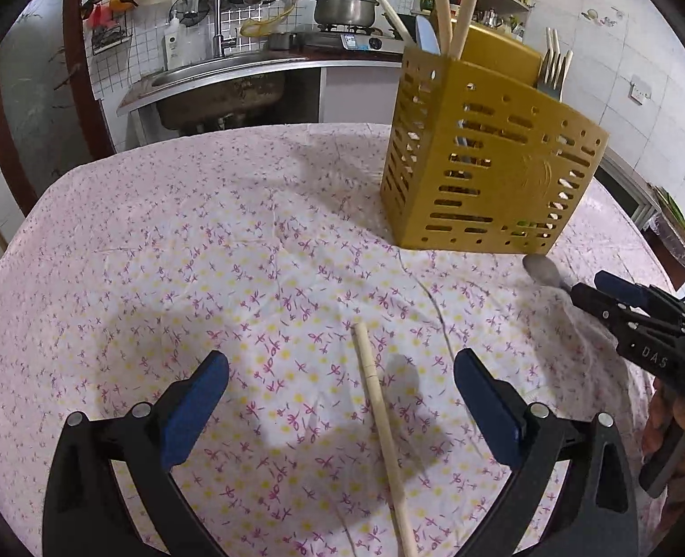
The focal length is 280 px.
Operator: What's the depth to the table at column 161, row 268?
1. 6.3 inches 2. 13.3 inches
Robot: 1.
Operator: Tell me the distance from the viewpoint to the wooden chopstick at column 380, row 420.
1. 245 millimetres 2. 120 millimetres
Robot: 2.
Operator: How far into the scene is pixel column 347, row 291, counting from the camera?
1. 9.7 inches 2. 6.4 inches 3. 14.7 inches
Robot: 2.
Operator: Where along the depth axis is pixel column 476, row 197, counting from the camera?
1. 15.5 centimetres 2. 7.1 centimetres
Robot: 1.
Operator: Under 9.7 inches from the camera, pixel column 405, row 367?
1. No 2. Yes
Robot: 2.
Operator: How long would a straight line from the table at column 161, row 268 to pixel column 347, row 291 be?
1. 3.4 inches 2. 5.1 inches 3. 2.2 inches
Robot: 2.
